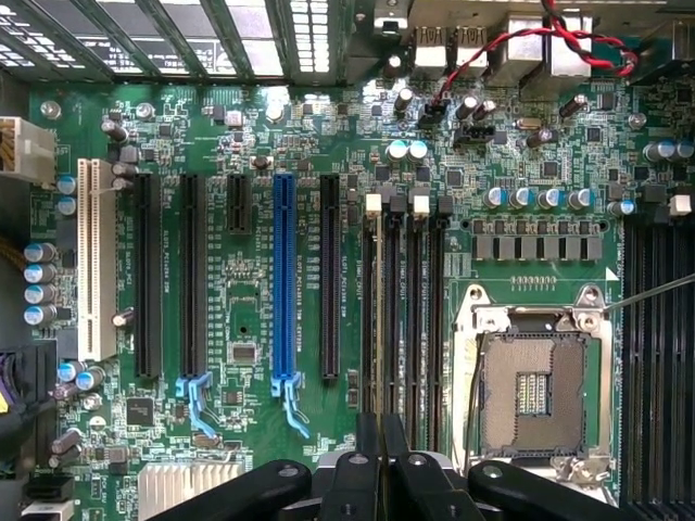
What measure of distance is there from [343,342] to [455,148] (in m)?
0.105

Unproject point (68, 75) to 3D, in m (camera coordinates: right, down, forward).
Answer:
(-0.121, -0.083, 0.185)

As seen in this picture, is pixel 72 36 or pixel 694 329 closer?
pixel 72 36

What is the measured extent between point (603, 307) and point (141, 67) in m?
0.237

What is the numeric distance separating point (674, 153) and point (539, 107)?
2.58 inches

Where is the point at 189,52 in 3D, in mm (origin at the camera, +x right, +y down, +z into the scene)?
(-63, -85, 170)

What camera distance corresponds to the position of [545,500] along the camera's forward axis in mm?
81

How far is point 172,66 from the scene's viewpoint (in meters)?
0.186

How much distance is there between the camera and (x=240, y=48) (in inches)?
6.45

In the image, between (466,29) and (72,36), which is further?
(466,29)

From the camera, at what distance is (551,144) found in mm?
201

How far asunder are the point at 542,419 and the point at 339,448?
3.81 inches

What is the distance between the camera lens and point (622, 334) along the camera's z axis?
203 millimetres

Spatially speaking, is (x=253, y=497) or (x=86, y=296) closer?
(x=253, y=497)

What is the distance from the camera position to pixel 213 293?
0.196 meters

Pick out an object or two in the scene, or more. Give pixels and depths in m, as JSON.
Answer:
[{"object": "CPU socket", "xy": [534, 385], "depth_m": 0.200}, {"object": "white end clips", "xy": [375, 203], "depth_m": 0.179}]

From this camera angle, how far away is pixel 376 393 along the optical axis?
0.640 ft

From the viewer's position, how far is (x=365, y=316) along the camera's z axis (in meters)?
0.198
